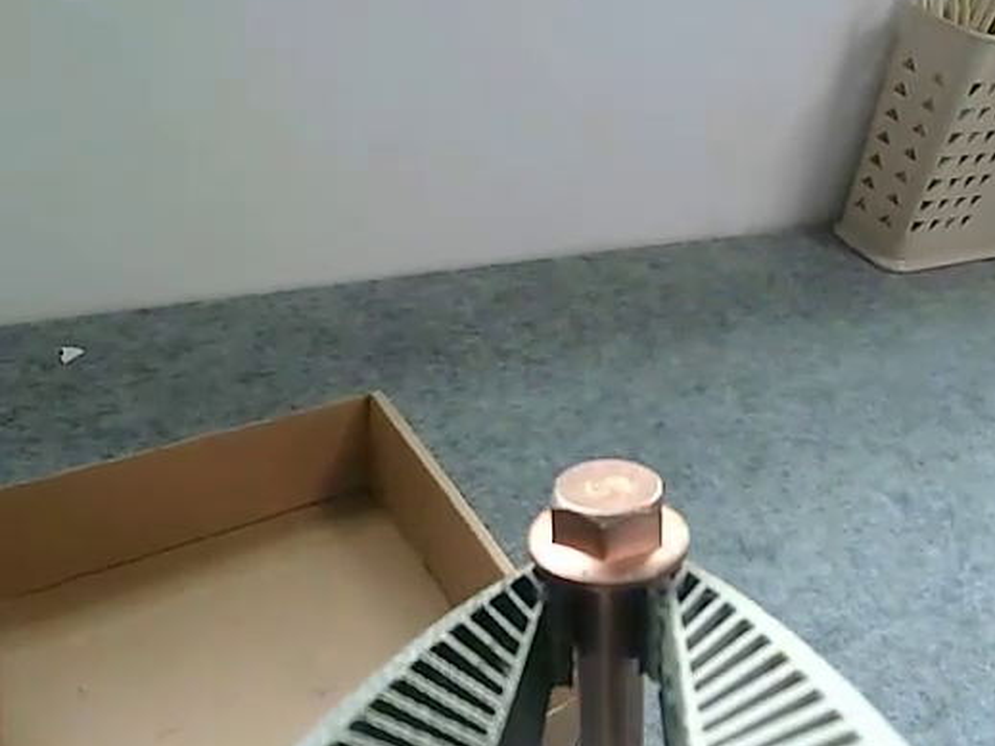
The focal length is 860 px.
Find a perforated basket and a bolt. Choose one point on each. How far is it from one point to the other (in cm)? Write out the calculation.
Perforated basket: at (969, 131), depth ≈ 57.4 cm
Bolt: at (608, 514), depth ≈ 11.5 cm
Difference across the image ≈ 32.1 cm
Depth difference = 57.4 − 11.5 = 45.9 cm
Straight-line distance = √(difference across the image² + depth difference²) = √(32.1² + 45.9²) = 56.0 cm
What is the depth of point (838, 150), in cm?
62.3
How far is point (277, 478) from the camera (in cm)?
33.4
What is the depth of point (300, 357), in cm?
43.0
